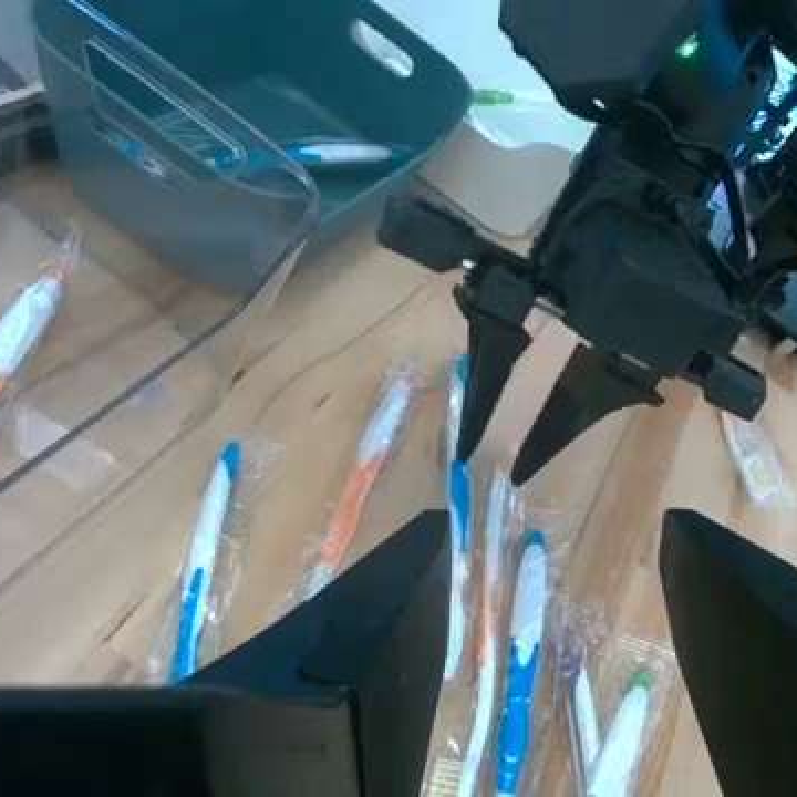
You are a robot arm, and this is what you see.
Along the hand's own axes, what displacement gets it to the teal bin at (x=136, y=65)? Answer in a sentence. That's 0.150 metres to the left, 0.085 metres up and 0.201 metres forward.
